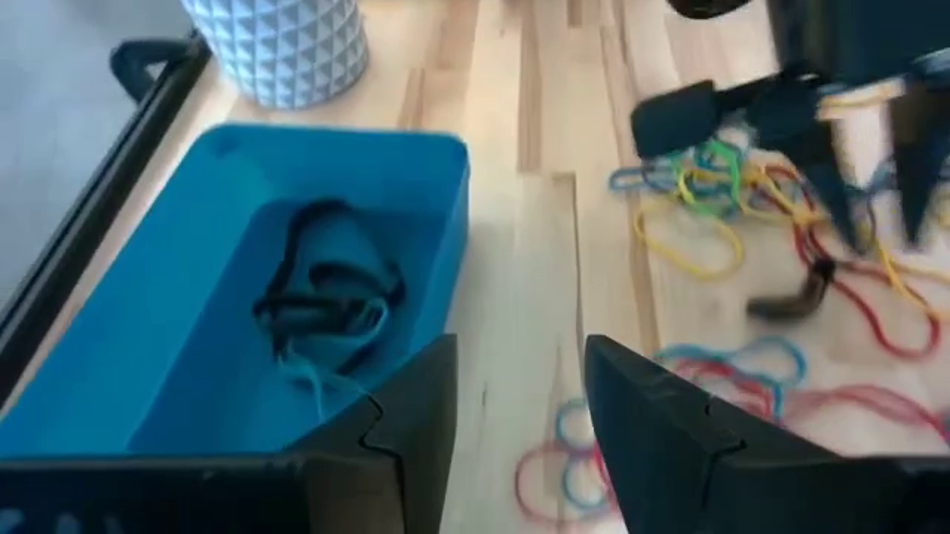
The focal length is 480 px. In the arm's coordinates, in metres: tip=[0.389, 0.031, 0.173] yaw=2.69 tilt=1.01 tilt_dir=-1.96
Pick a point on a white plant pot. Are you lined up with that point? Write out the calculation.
White plant pot: at (288, 43)
Going straight down, the gripper lands at: (534, 509)
Error right in the image ≈ -0.167 m
Error up in the image ≈ 0.318 m
Image right, in the arm's axes = (cos(yaw), sin(yaw)) = (cos(2.69), sin(2.69)) = (-0.900, 0.436)
Image up, in the arm's axes = (-sin(yaw), cos(yaw)) = (-0.436, -0.900)
Move = error right × image right + error up × image up = -0.167 × (-0.900, 0.436) + 0.318 × (-0.436, -0.900) = (0.012, -0.359) m
Goal = tip + move = (0.389, 0.031) + (0.012, -0.359) = (0.401, -0.328) m
Distance to move = √(0.012² + (-0.359)²) = 0.359 m
Lined up (within 0.02 m)? 0.359 ≥ 0.02, so no
